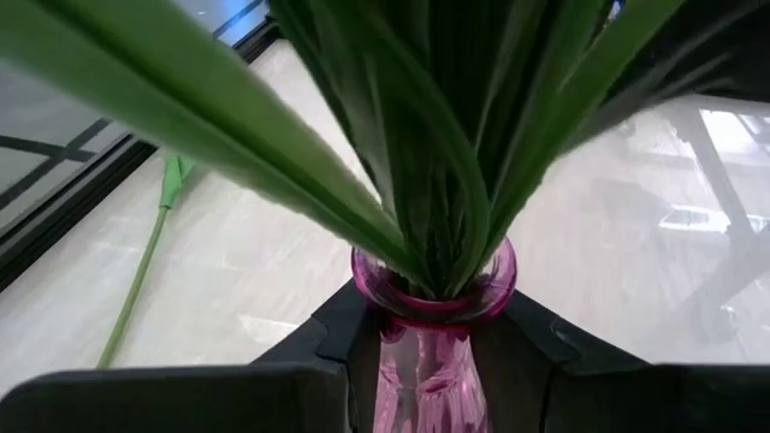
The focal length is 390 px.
From which side should air be blown at the green stem @ (118,330) to move it away from the photo's middle, right or left?
right
Should I tell a person facing the camera to turn to their right from the purple vase @ (431,401) to find the green leaf @ (159,76)?
yes
When the green leaf @ (159,76) and the purple vase @ (431,401) are slid together sideways, which edge of the green leaf @ (159,76) makes contact, left or right?
right
If the camera were focused on the green leaf @ (159,76), would switching to the purple vase @ (431,401) mean focusing nearer?
no
Swiping the green stem @ (118,330) away from the gripper: left or right, from the camera's view?
left
A helper must lay a rope straight from the camera to one object. Which requires the shortest rope, the green stem @ (118,330) or the green leaf @ (159,76)?
the green leaf
